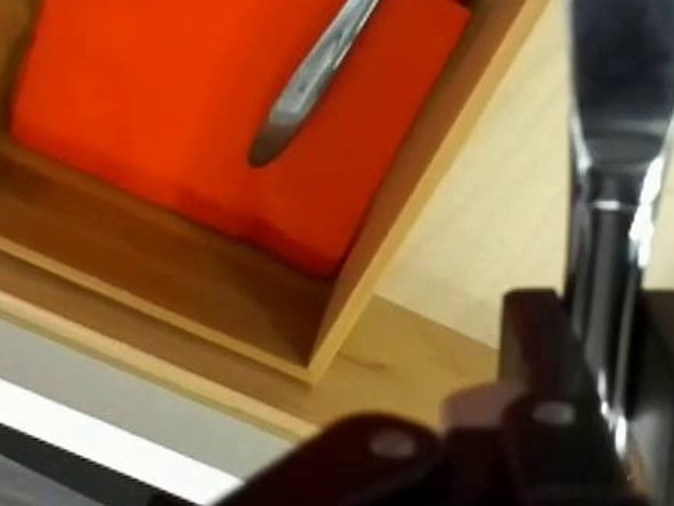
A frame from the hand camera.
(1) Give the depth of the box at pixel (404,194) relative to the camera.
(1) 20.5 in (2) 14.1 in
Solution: (2)
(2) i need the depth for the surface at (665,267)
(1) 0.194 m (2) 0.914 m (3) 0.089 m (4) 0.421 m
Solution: (4)
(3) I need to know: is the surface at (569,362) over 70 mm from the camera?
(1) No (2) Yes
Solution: (2)
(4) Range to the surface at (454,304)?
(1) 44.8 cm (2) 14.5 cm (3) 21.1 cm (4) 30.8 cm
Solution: (1)
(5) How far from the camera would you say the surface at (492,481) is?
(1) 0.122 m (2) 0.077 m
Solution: (1)
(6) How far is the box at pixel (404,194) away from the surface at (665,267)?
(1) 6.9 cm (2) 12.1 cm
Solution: (2)
